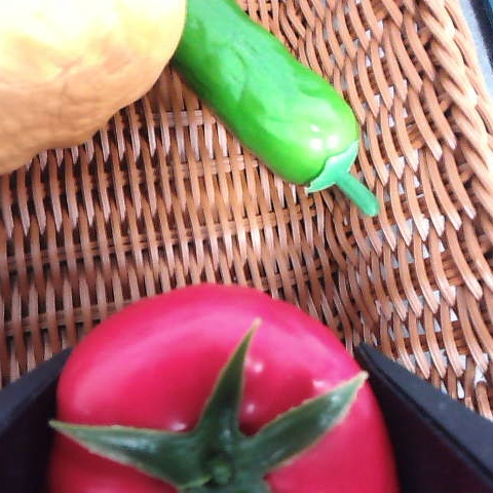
Looking at the gripper, is the wicker basket at pixel (6, 266) off to its left or its right?
Answer:
Left.
How should I move, left or right, to get my gripper in line with the green vegetable at pixel (285, 112)?
Answer:
Right.
In the wrist image, what vertical offset does the wicker basket at pixel (6, 266) have from the end effector's pointing axis? Give it in mm.
Answer:
Up 10 mm.
Work out how far the gripper fingertips are from the tomato at pixel (145, 370). Give it in mm.
Answer:
43 mm.
From where this photo was taken, how far away is the wicker basket at pixel (6, 266)? Give it in mm.
Answer:
155 mm.
